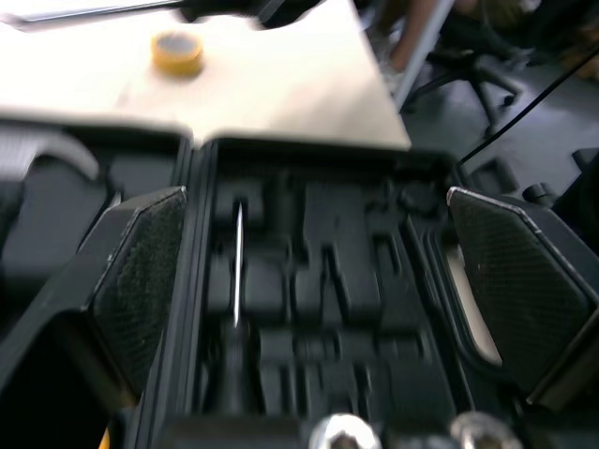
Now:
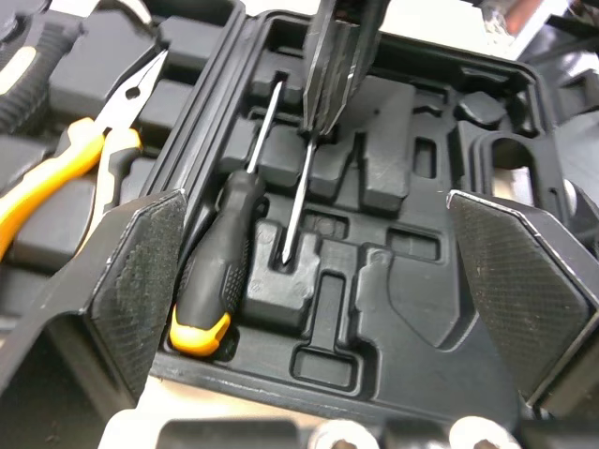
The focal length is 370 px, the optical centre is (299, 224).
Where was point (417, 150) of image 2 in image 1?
[376, 246]
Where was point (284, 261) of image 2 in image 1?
[294, 406]
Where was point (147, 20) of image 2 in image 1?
[94, 173]
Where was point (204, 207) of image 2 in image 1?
[204, 367]
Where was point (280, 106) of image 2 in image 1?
[247, 234]
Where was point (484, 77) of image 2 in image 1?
[414, 167]
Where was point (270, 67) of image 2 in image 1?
[228, 195]
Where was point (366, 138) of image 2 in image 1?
[334, 251]
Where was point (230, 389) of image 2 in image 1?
out of view
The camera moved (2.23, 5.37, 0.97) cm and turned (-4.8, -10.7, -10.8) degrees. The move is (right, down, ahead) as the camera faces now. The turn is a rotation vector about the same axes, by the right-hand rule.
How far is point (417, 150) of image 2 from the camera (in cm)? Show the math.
Same point in image 1: (376, 246)
Lens distortion: small
With the camera's turn undone = (376, 246) rotated by (4.8, 10.7, 10.8) degrees = (448, 237)
Disparity in y = 237 − 150 = 87 px
Pixels from centre = 237 − 224 = 13 px
Depth = (focal length × move down − pixels from centre × move ahead) ÷ disparity = (370 × 5.37 − 13 × 0.97) ÷ 87 = (1986.9 − 12.61) ÷ 87 = 1974.29 ÷ 87 = 22.7 cm
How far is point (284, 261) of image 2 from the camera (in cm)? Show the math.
Same point in image 1: (294, 406)
Lens distortion: small
With the camera's turn undone = (294, 406) rotated by (4.8, 10.7, 10.8) degrees = (332, 372)
Disparity in y = 372 − 261 = 111 px
Pixels from centre = 372 − 224 = 148 px
Depth = (focal length × move down − pixels from centre × move ahead) ÷ disparity = (370 × 5.37 − 148 × 0.97) ÷ 111 = (1986.9 − 143.56) ÷ 111 = 1843.34 ÷ 111 = 16.6 cm
